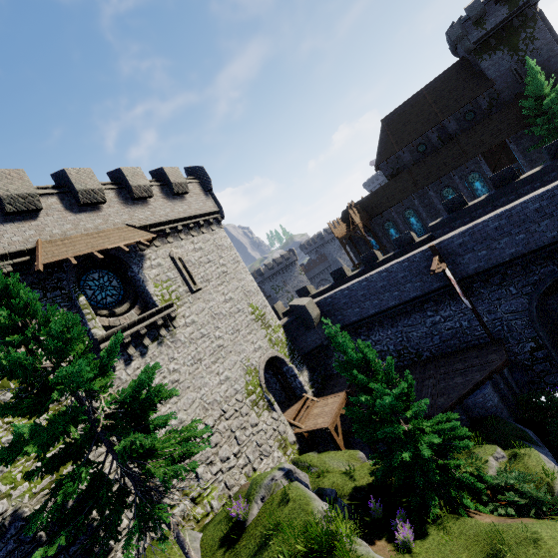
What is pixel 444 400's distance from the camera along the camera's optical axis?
17.7 meters

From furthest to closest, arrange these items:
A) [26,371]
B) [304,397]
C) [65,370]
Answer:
[304,397] → [26,371] → [65,370]

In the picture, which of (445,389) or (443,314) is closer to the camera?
(445,389)

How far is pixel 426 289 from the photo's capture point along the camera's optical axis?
20.8 m

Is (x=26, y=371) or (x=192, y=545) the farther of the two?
(x=192, y=545)

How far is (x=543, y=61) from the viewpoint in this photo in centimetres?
3547

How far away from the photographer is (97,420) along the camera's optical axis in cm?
846

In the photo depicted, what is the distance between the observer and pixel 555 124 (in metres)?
32.6

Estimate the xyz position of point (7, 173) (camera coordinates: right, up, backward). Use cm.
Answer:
(-1088, 423, -1212)

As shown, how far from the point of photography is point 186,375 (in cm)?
1540

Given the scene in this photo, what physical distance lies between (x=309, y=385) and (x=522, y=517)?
12.5m

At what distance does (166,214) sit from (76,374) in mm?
12556

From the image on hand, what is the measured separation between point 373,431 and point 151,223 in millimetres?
14674

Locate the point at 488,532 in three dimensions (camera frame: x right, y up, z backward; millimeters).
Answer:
(6161, -7489, -10014)

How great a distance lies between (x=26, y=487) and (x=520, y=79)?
52677 millimetres

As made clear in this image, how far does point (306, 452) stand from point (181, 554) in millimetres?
9671

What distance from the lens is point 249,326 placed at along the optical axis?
2017 cm

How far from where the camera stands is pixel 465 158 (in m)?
38.5

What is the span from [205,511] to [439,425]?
31.3 ft

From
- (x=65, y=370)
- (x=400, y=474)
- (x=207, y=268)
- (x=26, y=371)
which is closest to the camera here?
(x=65, y=370)

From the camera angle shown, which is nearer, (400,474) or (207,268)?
(400,474)

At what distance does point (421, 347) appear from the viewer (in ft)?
74.4

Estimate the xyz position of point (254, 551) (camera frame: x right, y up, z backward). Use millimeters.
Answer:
(-759, -7915, -9507)
